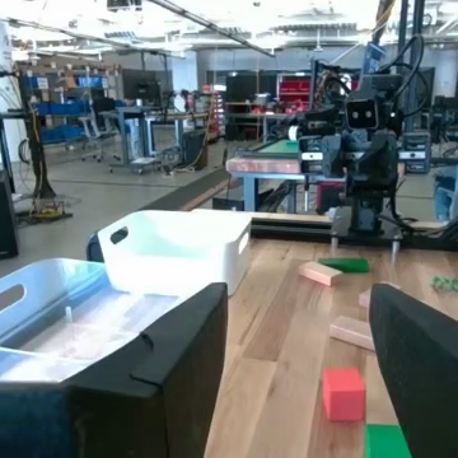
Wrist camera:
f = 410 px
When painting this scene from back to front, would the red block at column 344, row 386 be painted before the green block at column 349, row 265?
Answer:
no
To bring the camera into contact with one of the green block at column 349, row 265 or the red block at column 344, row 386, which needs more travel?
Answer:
the green block
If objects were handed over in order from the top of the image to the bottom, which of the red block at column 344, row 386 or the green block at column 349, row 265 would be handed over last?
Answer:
the red block
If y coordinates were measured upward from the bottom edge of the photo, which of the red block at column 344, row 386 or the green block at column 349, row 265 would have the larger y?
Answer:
the green block
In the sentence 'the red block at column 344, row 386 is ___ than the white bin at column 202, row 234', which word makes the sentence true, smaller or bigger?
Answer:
smaller
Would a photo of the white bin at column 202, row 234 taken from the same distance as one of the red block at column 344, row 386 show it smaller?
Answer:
no
